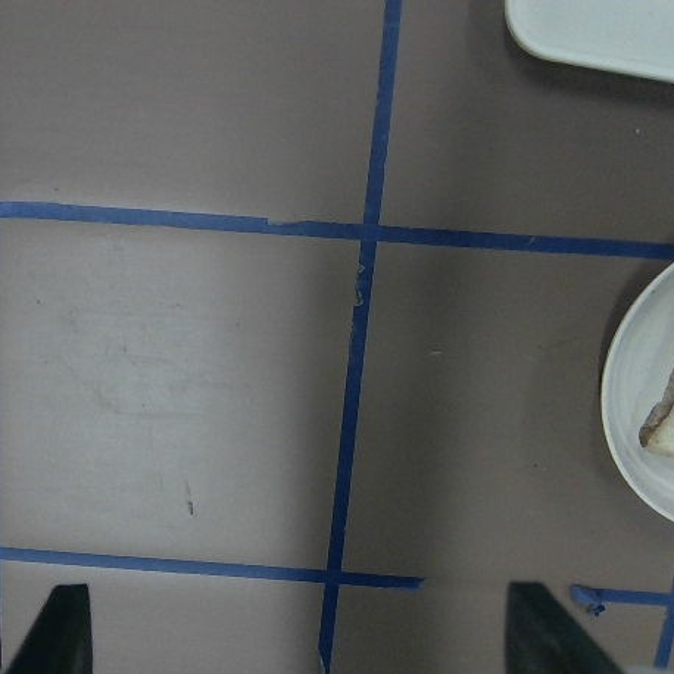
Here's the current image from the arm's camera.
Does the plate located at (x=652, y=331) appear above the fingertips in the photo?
Yes
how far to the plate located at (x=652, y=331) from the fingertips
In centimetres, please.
Approx. 37.4 cm
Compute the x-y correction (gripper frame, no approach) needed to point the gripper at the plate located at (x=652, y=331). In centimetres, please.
24.6 cm to the right / 4.2 cm up
